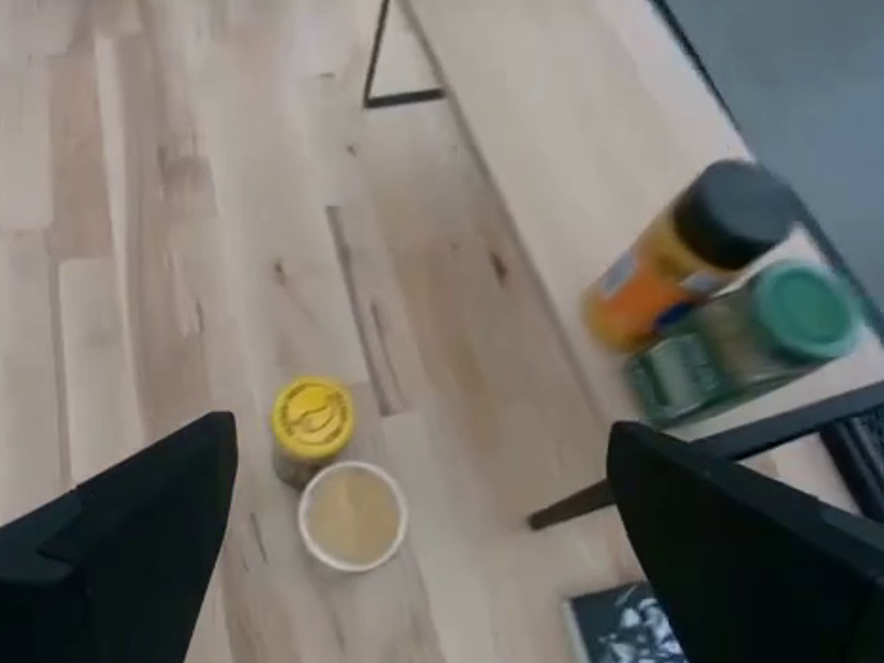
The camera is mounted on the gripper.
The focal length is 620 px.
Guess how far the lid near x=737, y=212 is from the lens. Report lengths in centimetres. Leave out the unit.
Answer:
25.4
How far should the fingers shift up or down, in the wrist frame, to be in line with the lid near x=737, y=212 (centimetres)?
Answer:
up: 1.6
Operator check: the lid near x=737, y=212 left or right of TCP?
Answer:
right
